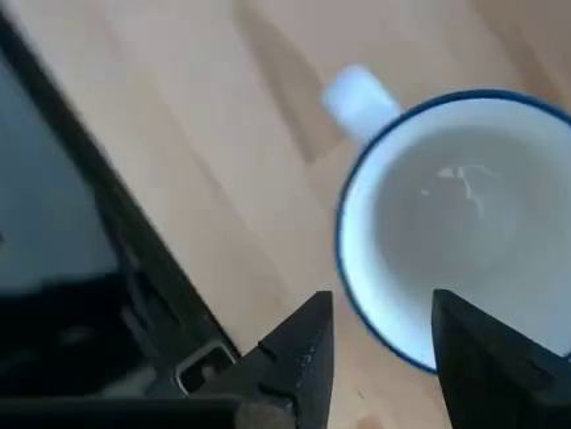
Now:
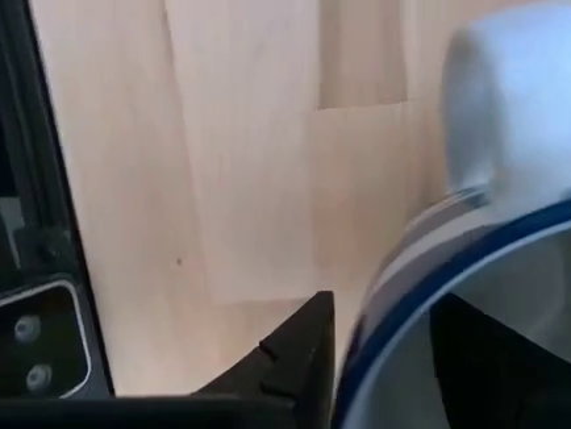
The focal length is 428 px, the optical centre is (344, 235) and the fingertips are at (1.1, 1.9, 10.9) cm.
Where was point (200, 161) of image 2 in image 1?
[255, 225]
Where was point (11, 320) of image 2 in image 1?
[198, 369]
